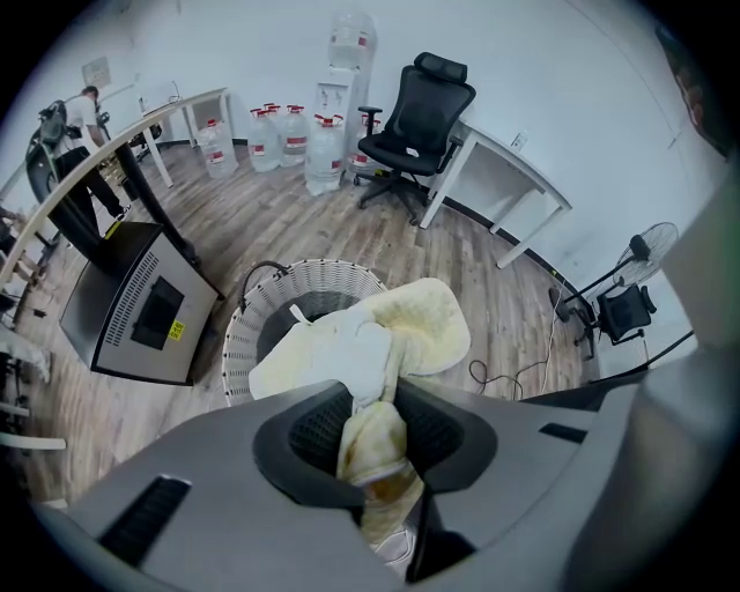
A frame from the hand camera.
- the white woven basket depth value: 0.422m
